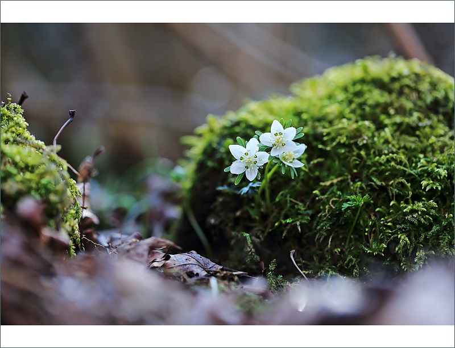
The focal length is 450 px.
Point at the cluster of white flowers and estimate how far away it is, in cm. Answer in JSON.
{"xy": [261, 157], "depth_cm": 25.2}
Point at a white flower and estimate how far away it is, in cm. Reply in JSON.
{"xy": [248, 159], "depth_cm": 25.3}
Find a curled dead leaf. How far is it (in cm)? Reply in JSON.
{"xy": [185, 264], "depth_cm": 25.4}
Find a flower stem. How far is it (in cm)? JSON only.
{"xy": [266, 182], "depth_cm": 28.5}
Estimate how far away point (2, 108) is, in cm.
25.1
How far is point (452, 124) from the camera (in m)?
0.347
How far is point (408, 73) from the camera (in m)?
0.370
